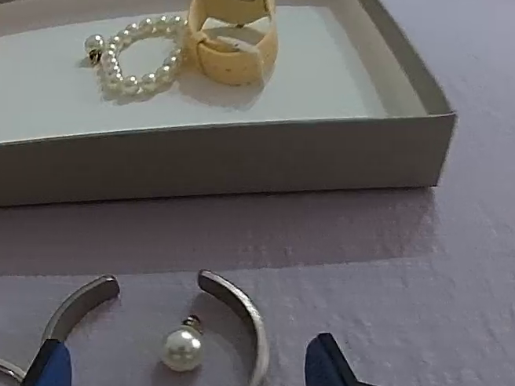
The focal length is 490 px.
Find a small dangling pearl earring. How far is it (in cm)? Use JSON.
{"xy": [183, 345], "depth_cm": 13.5}
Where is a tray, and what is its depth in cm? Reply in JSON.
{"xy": [43, 90], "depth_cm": 25.5}
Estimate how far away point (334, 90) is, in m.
0.223
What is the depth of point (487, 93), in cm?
21.7
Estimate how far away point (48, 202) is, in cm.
18.8
